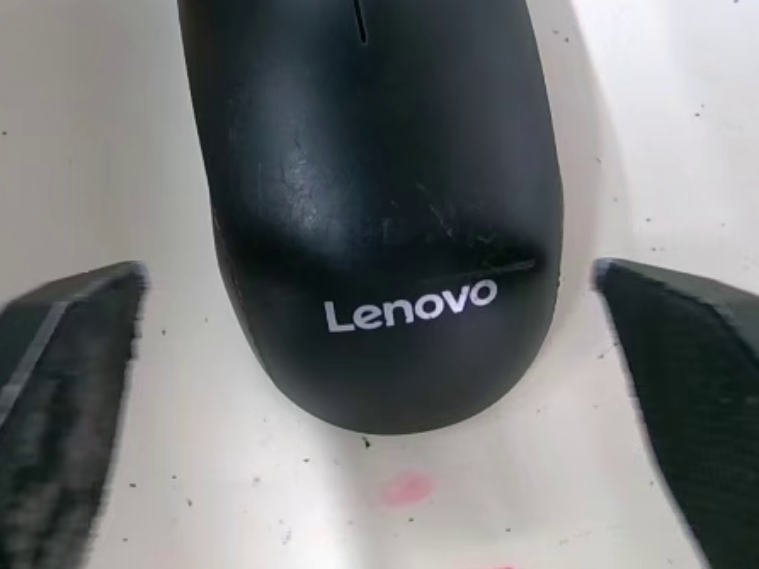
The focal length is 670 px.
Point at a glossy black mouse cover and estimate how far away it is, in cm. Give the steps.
Pixel: (368, 82)
Endpoints: (203, 152), (545, 97)
Span in the image = √((545 − 203)² + (152 − 97)²) = 346 px
Actual span ≈ 5.8 cm
Distance from the camera = focal length × actual span / span in the image = 670 × 5.8 / 346 = 11.2 cm
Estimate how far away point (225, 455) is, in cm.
12.1
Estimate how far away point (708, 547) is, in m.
0.074
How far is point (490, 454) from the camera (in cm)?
11.8
